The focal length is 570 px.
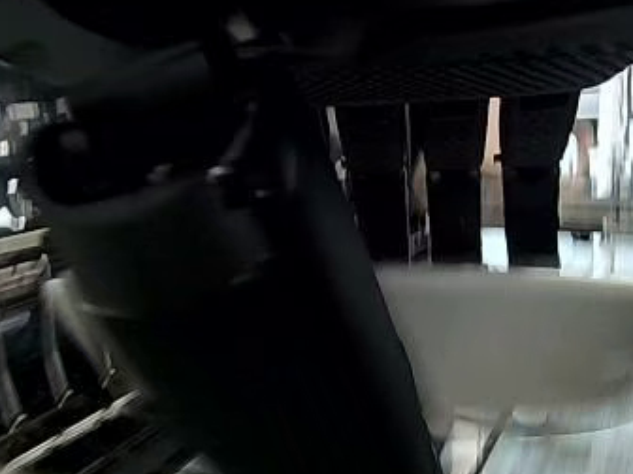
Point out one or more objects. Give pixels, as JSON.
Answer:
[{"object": "plate", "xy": [554, 328]}]

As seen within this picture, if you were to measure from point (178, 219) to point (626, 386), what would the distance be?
77mm

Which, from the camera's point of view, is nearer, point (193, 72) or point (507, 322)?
point (193, 72)

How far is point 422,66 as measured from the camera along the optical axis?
2.71 inches

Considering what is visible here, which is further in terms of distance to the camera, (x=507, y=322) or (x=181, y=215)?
(x=507, y=322)

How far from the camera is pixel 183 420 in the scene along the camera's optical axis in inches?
2.51

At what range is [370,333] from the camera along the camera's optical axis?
0.062 m

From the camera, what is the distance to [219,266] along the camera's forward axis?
0.176ft

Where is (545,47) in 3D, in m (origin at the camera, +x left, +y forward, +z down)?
(-0.026, 0.062, -0.022)

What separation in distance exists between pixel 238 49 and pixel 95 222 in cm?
2.0

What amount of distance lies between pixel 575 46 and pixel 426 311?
4.8cm

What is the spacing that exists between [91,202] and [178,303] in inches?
0.48

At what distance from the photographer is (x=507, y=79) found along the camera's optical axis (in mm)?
75

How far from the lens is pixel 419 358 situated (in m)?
0.096

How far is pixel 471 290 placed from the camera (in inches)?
3.61

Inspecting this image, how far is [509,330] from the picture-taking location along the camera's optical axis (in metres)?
0.091

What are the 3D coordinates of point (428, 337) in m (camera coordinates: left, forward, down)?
(-0.019, 0.095, 0.017)
